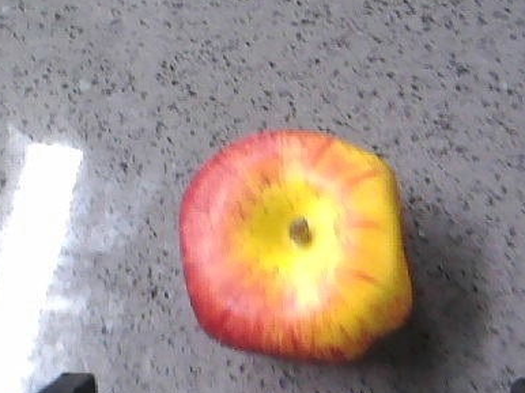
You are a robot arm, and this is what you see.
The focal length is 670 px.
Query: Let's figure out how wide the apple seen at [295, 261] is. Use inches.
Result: 2.4 in
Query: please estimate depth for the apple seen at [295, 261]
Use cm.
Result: 18.2 cm
